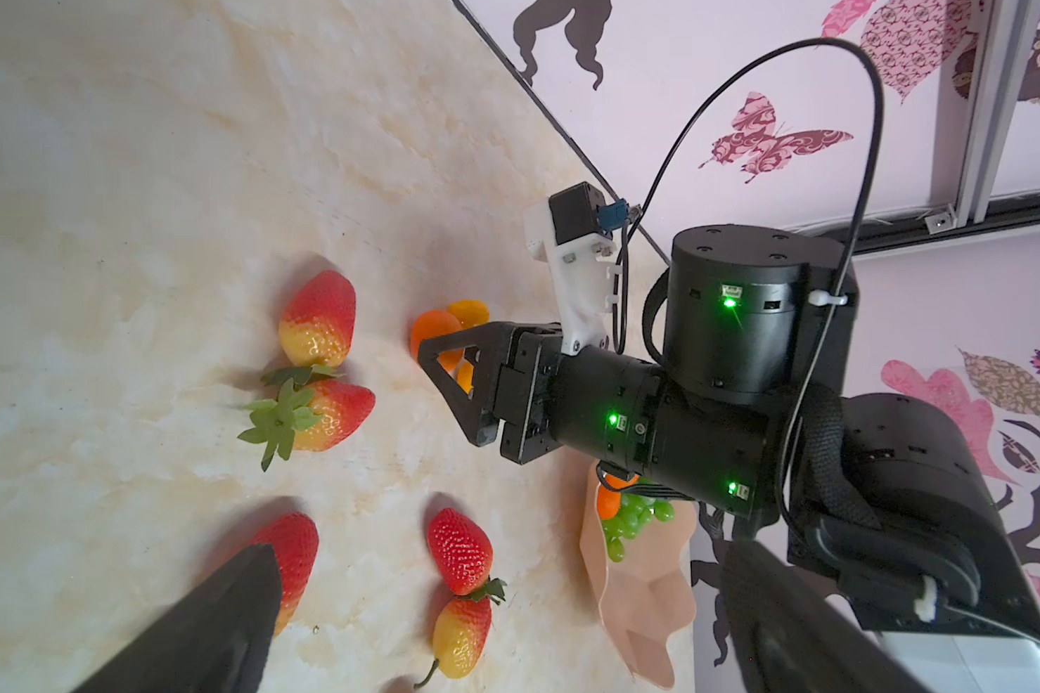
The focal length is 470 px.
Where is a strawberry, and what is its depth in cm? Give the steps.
Location: (318, 315)
Edge pixels: (313, 364), (320, 273)
Size in the image = sqrt((320 - 313)^2 + (364 - 273)^2) = 91 px
Real size: about 4.9 cm
Depth = focal length * real size / size in the image = 470 * 4.9 / 91 = 25.3 cm
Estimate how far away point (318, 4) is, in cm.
31.4
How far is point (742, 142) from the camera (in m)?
0.668
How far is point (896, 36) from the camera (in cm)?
51.4
